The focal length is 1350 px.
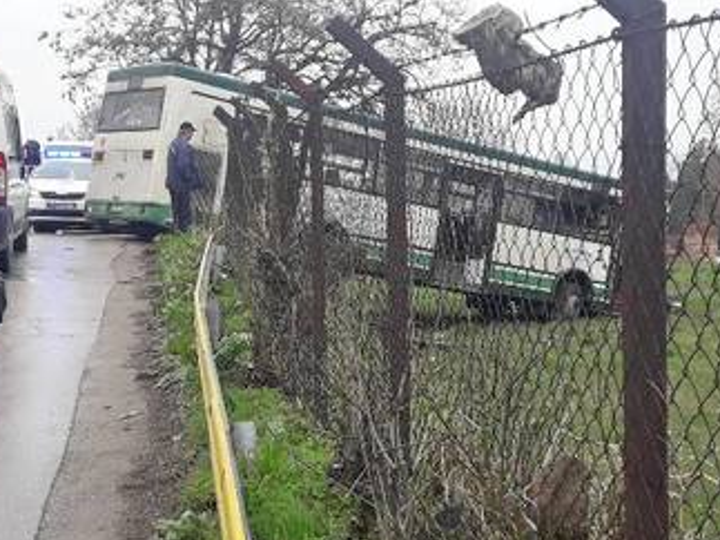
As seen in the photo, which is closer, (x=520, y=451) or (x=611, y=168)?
(x=611, y=168)

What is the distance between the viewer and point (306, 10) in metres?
39.2

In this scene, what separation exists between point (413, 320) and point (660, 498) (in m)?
2.40

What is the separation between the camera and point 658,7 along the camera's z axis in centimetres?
267

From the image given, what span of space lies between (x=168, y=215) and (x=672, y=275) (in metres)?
19.7

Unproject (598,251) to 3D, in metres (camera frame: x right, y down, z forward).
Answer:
(0.63, -0.05, 3.55)

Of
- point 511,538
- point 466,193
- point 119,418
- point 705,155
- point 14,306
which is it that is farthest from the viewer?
point 14,306

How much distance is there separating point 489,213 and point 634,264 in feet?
6.36

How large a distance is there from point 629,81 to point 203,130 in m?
19.6

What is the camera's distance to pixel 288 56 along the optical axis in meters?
31.7

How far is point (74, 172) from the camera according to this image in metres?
27.7

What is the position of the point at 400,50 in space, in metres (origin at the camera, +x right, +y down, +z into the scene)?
(1.10, -6.03, 37.22)

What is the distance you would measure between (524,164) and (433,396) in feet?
3.51

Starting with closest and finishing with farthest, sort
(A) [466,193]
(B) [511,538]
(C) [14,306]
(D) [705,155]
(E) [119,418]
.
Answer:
(D) [705,155] < (B) [511,538] < (A) [466,193] < (E) [119,418] < (C) [14,306]

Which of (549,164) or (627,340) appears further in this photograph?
(549,164)

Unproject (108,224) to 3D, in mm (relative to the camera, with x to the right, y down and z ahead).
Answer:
(-4686, -850, 25162)

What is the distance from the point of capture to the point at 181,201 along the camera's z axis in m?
18.9

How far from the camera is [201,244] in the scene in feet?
50.8

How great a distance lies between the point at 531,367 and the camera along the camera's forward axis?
3861mm

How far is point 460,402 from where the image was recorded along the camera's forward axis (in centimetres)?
438

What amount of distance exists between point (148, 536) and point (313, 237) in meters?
1.62

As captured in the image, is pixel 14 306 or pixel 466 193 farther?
pixel 14 306

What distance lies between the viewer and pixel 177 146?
59.9ft
